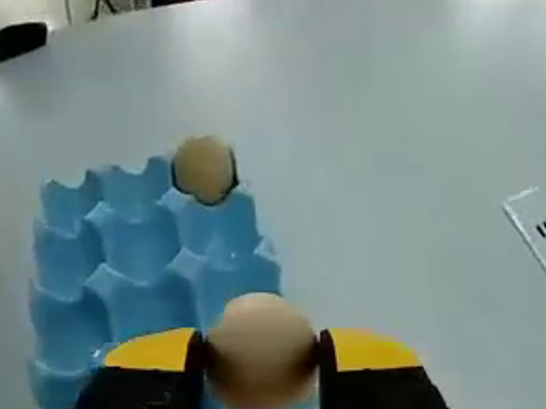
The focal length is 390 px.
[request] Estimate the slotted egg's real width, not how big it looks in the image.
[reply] 4.1 centimetres
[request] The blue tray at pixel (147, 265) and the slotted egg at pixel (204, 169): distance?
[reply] 7.1 centimetres
